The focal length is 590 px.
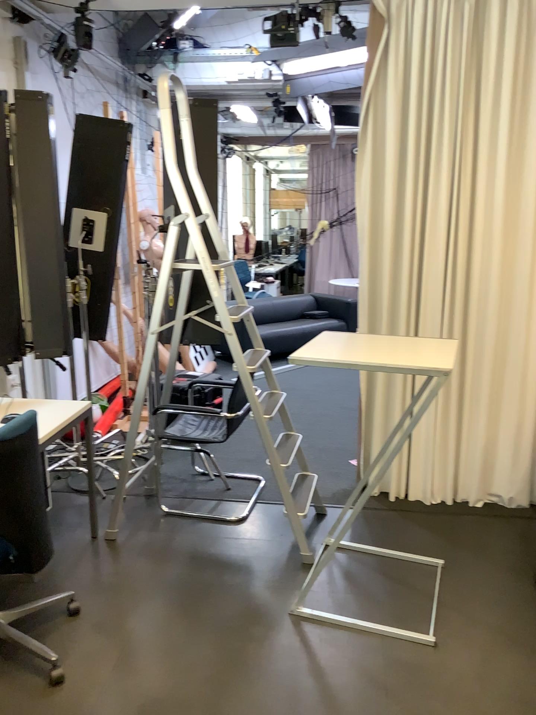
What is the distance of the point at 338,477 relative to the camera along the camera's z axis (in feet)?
12.8

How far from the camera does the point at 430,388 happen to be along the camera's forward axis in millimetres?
2160

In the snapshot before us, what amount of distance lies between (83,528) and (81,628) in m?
0.82

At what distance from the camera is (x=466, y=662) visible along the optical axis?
7.22 feet

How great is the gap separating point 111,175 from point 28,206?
26.1 inches

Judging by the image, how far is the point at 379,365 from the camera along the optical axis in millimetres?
2193

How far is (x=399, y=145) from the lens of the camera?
121 inches

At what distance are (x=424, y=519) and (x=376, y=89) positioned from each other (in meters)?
2.27

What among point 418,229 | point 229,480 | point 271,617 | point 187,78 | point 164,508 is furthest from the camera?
point 229,480

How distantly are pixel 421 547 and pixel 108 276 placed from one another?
233cm

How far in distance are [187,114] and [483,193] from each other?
156cm

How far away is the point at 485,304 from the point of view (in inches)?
125

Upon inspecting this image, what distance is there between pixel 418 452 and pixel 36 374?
2.15 meters

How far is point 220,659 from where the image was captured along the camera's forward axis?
7.23 ft

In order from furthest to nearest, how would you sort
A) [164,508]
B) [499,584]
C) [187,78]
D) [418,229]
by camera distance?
[164,508]
[418,229]
[187,78]
[499,584]

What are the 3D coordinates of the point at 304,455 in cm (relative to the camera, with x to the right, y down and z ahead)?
(27, 76, 428)

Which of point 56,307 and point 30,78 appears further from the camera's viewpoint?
point 30,78

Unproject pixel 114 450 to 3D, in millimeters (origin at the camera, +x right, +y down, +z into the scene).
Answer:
(-1007, 661, 3924)

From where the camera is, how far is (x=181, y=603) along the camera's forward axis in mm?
2525

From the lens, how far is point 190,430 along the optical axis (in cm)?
363

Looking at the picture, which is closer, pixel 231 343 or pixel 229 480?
pixel 231 343

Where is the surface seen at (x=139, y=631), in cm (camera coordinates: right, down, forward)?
(-50, 112, 236)
